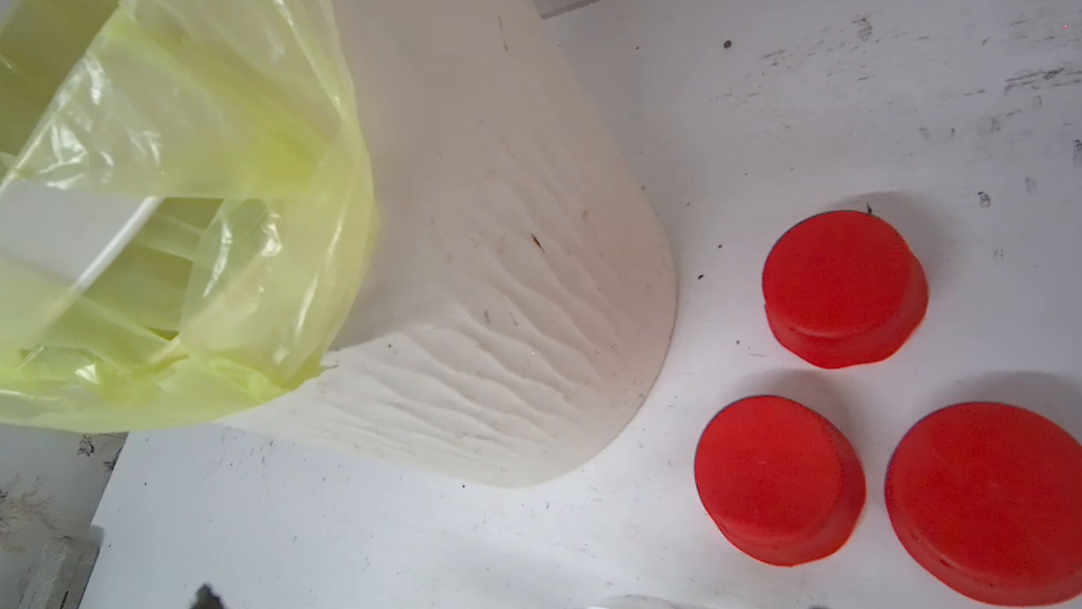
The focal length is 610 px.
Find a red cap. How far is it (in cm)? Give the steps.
Position in the image: (998, 494)
Endpoints: (946, 583), (1058, 427)
Size in the image = √((1058 − 946)² + (583 − 427)²) = 192 px
Real size ≈ 6.8 cm
Depth = focal length × real size ÷ size in the image = 610 × 6.8 ÷ 192 = 21.6 cm
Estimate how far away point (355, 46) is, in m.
0.156
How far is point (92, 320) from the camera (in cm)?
15.7
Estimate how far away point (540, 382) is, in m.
0.278
